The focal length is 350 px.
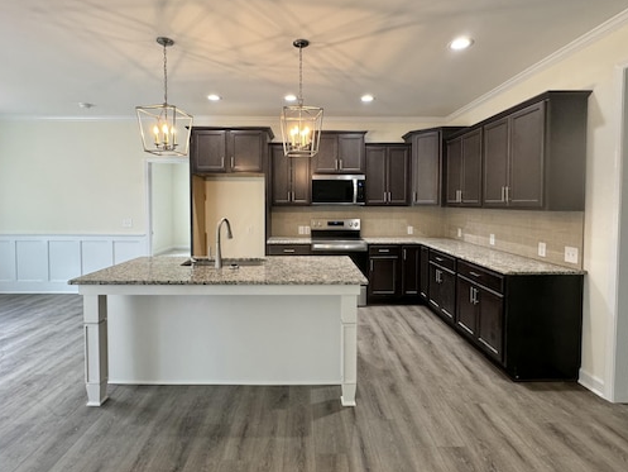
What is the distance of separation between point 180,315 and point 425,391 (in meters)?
2.04

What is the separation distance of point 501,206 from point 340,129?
2655mm

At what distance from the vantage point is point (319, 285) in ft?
8.27

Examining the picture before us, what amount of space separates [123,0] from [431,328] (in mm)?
4244

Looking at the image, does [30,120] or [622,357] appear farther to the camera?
[30,120]

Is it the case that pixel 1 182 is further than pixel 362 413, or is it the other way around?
pixel 1 182

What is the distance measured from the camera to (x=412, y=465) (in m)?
2.09

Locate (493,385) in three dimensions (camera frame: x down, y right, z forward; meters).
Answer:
(1.21, 1.47, 2.97)

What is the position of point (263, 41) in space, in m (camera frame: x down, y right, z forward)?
(-1.59, -0.41, 2.73)

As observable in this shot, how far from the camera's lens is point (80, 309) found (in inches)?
192

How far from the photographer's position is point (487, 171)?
3.77 m

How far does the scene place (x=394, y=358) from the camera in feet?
11.2

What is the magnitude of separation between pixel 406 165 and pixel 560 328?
3.01 m

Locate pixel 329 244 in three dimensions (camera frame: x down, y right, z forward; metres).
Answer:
(0.11, 0.21, 5.00)

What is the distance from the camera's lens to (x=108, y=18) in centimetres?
238

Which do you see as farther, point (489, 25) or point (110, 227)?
point (110, 227)

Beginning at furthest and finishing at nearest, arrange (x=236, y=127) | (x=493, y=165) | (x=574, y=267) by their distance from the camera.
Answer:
(x=236, y=127)
(x=493, y=165)
(x=574, y=267)

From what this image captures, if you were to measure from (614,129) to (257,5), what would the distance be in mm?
2741

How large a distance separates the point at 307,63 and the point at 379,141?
8.04 ft

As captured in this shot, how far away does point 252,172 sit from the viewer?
492 centimetres

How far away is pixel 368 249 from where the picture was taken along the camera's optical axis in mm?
4900

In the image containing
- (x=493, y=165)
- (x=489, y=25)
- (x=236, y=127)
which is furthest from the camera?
(x=236, y=127)

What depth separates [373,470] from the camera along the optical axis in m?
2.04
